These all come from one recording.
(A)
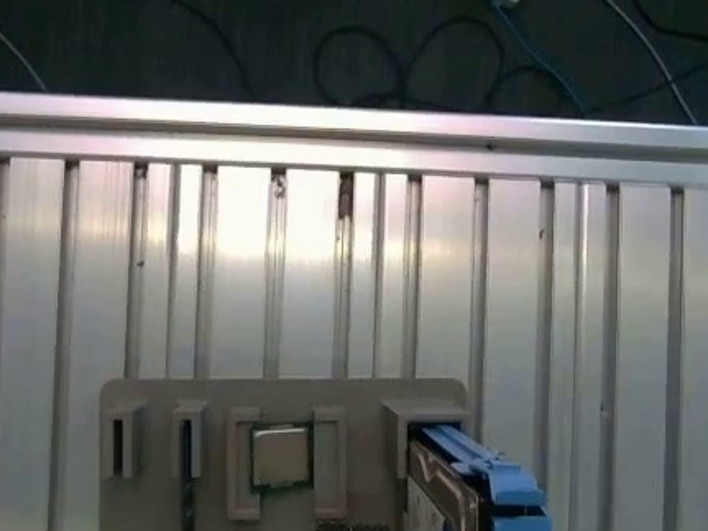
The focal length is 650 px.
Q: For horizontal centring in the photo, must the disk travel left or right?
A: left
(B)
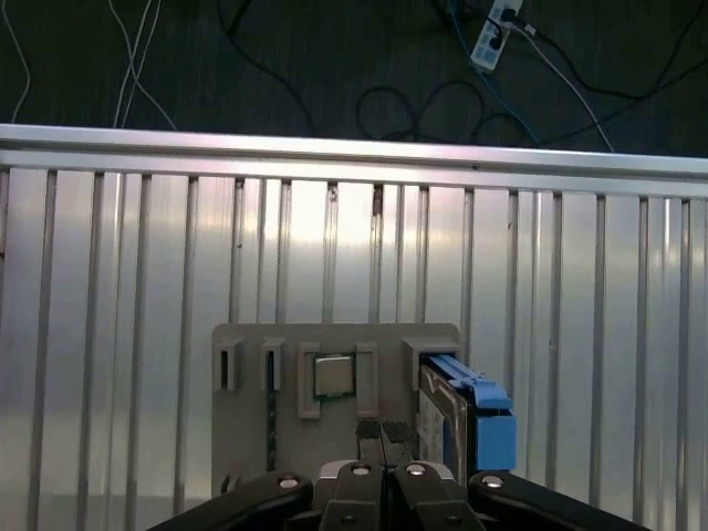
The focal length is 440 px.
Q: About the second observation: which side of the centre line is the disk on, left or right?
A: right
